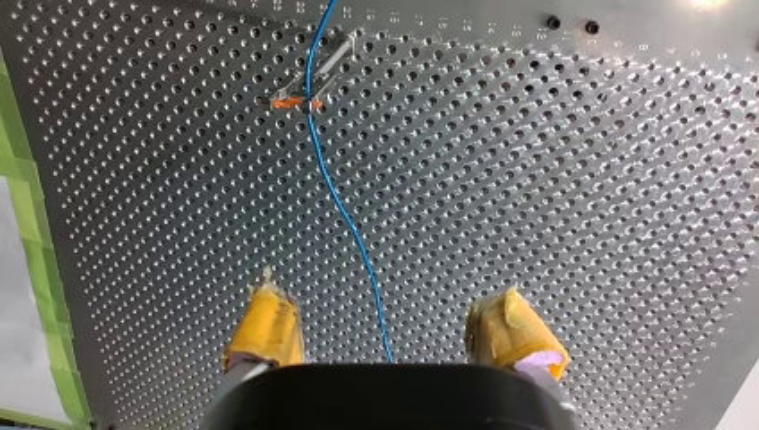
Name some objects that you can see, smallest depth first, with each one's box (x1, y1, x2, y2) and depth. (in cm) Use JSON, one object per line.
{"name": "green tape", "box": [0, 61, 91, 428], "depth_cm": 58.6}
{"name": "white paper sheet", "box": [0, 177, 70, 423], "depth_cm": 79.4}

